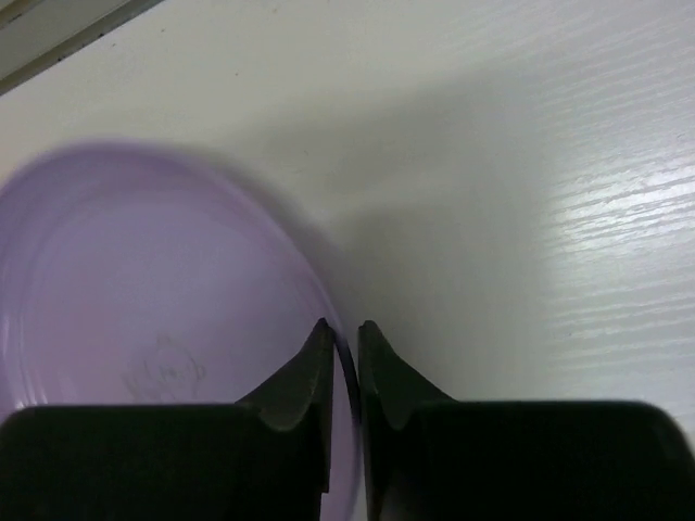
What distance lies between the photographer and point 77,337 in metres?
0.185

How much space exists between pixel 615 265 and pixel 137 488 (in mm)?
139

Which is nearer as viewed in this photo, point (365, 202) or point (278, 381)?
point (278, 381)

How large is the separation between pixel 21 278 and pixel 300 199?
0.432ft

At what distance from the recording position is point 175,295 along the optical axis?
166 millimetres

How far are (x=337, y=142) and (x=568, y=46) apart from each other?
0.255 ft

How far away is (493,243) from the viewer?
0.141m

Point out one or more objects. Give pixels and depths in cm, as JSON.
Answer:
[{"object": "lilac plate", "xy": [141, 293], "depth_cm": 17.0}]

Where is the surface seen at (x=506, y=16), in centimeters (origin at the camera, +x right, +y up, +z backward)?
(4.6, 7.6, -13.0)

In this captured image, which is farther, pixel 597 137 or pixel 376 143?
pixel 376 143

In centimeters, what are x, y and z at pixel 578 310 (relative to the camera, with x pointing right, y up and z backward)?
(7.1, -1.4, -13.5)

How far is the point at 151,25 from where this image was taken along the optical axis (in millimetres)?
169

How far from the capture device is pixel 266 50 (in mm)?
156

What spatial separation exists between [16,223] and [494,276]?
192mm

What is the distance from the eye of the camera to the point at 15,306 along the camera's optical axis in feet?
0.621

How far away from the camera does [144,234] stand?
163mm

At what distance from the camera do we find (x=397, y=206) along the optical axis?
0.149m

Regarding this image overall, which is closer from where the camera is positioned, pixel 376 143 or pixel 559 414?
pixel 559 414
